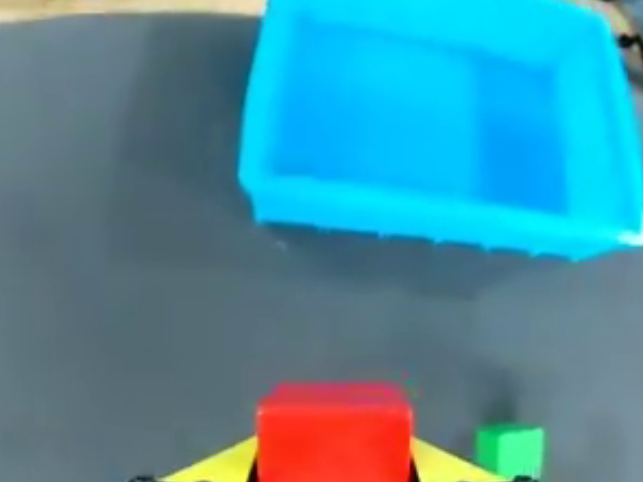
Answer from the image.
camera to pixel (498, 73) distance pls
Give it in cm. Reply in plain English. About 31.0 centimetres from the camera.
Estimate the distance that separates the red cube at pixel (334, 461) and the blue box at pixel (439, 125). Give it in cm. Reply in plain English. 24.8 centimetres or so.
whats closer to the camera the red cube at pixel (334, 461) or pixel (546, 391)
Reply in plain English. Looks like the red cube at pixel (334, 461).
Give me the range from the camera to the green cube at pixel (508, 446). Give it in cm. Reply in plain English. Depth: 22.2 centimetres.
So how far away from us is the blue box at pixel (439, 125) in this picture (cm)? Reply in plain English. Maybe 29.4 centimetres.
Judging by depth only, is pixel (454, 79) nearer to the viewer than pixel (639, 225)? no
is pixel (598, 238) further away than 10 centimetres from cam yes
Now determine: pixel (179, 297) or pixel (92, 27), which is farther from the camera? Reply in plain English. Probably pixel (92, 27).
